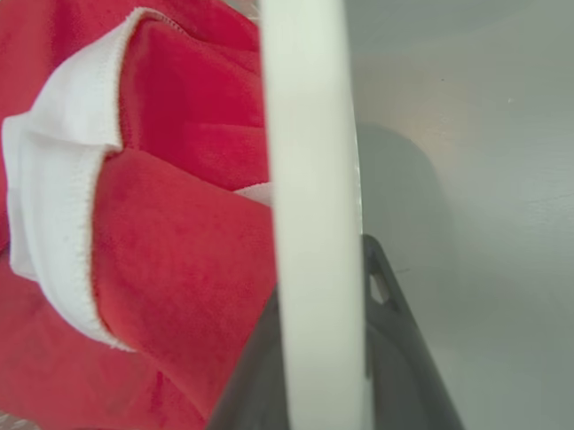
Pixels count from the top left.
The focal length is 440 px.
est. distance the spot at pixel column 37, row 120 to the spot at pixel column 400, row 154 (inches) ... 5.5
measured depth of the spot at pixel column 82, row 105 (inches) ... 5.6
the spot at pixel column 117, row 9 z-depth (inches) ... 7.3
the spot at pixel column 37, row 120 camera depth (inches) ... 5.7
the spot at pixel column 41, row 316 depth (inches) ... 6.6
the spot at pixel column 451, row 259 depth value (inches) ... 7.5
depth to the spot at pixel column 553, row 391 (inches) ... 6.7
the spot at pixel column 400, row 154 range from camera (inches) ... 8.0
